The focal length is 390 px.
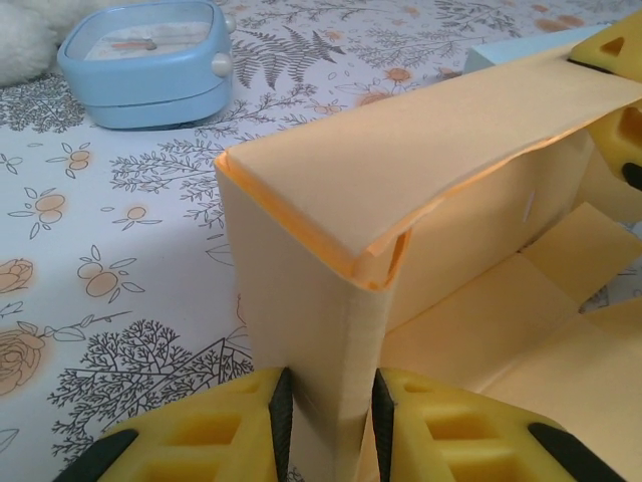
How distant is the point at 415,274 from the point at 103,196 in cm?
16.0

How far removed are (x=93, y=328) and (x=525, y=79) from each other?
0.570 ft

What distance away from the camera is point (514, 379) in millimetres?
161

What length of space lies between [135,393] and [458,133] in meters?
0.137

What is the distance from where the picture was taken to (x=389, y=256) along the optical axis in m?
0.064

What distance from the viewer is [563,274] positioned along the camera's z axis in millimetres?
196

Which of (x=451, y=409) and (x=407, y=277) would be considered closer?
(x=451, y=409)

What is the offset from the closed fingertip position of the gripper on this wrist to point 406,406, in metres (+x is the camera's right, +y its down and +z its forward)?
(0.013, -0.005, -0.024)

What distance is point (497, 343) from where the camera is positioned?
0.558 ft

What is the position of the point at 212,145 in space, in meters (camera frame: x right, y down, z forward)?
(-0.067, -0.058, 0.234)

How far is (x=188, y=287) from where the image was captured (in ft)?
0.558

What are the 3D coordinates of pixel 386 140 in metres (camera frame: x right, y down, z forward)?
(0.013, -0.021, 0.081)

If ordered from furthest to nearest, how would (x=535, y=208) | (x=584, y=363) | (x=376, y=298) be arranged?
(x=535, y=208) → (x=584, y=363) → (x=376, y=298)

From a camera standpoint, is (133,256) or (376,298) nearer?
(376,298)

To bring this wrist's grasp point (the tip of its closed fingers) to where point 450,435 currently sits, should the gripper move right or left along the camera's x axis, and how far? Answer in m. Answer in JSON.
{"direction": "right", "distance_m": 0.021}

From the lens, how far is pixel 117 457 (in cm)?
5.6

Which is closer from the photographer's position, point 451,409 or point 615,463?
point 451,409

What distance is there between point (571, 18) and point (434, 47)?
21.8 cm

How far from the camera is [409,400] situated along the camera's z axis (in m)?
0.072

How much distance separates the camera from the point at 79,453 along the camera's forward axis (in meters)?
0.126

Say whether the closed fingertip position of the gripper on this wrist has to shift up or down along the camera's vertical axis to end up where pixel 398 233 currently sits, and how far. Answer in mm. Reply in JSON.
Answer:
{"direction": "up", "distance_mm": 36}

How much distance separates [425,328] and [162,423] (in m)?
0.129

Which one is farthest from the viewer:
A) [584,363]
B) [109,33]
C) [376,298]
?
[109,33]

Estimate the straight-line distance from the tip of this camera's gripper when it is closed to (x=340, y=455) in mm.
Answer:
18

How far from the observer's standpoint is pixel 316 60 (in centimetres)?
31.7

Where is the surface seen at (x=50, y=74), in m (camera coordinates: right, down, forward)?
(-0.187, -0.114, 0.265)

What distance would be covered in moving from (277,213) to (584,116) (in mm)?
75
